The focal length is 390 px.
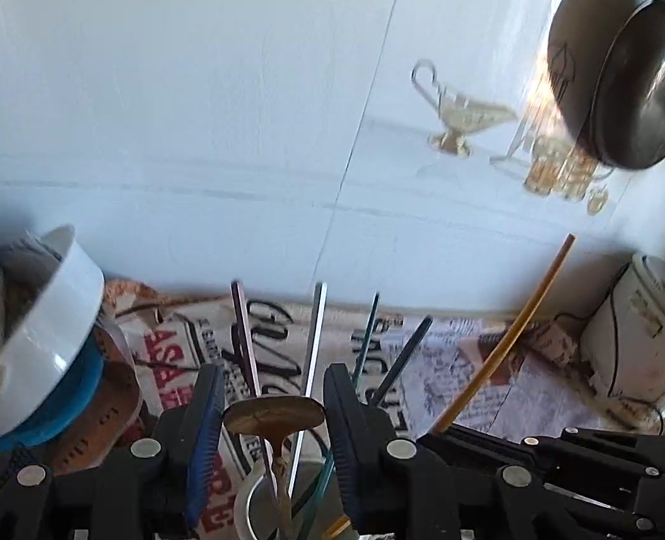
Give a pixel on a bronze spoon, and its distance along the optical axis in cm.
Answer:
[275,416], 11.1 cm

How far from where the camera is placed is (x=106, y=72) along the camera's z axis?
0.24m

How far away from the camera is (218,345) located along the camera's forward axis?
0.41 metres

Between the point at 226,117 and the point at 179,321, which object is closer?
the point at 226,117

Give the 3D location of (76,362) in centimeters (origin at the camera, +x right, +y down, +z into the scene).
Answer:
(-21.8, 8.0, 27.5)

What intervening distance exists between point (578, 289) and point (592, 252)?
82mm

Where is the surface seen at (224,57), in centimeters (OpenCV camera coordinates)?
(-7.8, -16.6, 25.9)

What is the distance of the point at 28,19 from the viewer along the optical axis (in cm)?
18.3

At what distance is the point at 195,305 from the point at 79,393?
0.15 meters

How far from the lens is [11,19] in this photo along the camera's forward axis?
176 millimetres

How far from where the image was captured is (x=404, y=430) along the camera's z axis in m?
0.40

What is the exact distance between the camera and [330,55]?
27.9cm

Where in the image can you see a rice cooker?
[639,331]

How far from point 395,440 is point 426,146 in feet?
1.05

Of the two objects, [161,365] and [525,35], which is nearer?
[525,35]

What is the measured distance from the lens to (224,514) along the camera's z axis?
27.2 cm

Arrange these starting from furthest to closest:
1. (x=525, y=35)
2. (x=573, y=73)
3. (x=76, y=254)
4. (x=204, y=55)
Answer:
(x=573, y=73), (x=525, y=35), (x=204, y=55), (x=76, y=254)

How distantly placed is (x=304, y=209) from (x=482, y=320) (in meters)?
0.30

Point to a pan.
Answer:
(639, 79)

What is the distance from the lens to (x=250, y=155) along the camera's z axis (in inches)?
12.60

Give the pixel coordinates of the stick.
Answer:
(504, 348)
